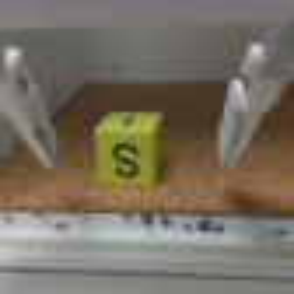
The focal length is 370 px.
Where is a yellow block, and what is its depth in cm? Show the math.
Position in the image: (127, 145)
Edges: (99, 148), (159, 148)
Size in the image = 159 - 99 = 60 px
Actual size ~ 3.5 cm
Distance = focal length * actual size / size in the image = 370 * 3.5 / 60 = 21.6 cm
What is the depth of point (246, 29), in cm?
45.1
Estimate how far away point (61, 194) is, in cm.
21.4
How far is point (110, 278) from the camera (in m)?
0.170
